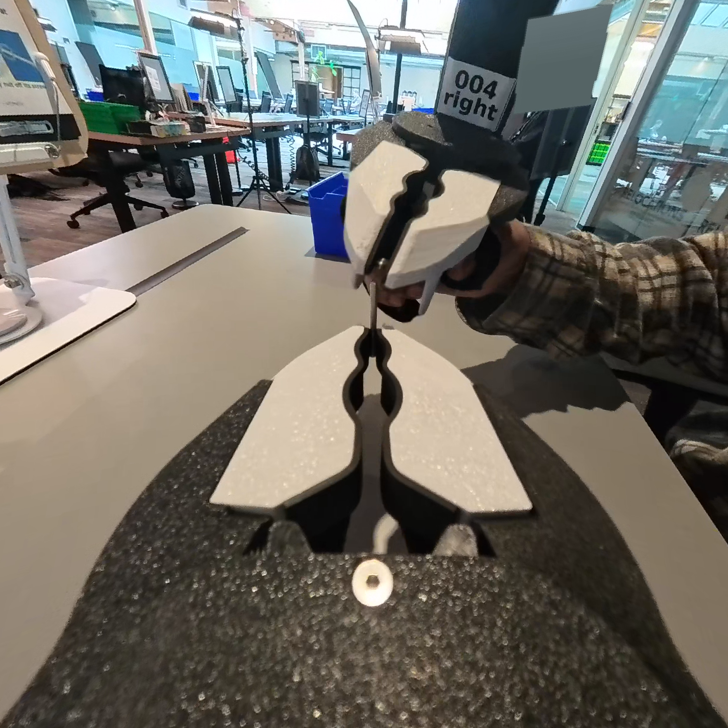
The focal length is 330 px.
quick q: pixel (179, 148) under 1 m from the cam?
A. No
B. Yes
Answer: A
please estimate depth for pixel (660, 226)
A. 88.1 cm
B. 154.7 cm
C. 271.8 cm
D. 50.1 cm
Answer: C
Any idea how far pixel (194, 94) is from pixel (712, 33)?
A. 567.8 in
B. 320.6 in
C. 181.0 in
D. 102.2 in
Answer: C
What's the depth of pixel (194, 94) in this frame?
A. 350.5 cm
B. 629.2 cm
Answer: A
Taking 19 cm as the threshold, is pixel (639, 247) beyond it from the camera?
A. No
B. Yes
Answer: B
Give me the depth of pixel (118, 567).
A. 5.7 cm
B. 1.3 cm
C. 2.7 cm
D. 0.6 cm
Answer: A
